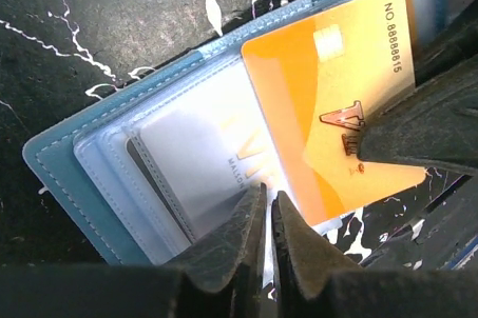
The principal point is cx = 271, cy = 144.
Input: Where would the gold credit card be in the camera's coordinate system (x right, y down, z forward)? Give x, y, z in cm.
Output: 1.7, -2.4, 13.6
